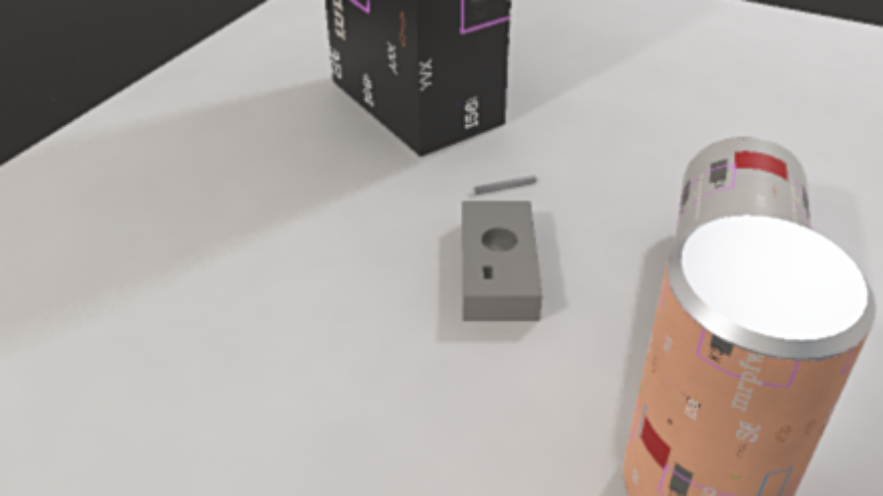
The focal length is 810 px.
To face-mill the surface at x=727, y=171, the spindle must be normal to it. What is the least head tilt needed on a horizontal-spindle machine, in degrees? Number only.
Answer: 65
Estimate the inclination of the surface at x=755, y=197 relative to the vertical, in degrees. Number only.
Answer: 89
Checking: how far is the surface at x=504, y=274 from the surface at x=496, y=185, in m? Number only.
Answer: 0.094
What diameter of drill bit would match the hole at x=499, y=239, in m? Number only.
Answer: 0.020
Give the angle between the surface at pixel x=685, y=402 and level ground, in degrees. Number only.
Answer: 90
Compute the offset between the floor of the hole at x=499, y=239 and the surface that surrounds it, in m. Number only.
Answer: 0.007
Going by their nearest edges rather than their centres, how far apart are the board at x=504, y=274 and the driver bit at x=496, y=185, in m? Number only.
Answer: 0.026
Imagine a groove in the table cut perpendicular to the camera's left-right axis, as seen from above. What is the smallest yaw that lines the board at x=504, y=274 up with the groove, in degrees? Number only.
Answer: 1
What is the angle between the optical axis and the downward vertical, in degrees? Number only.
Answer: 49
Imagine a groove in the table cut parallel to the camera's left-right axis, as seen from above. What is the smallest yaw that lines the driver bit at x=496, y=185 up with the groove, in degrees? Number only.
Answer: 18
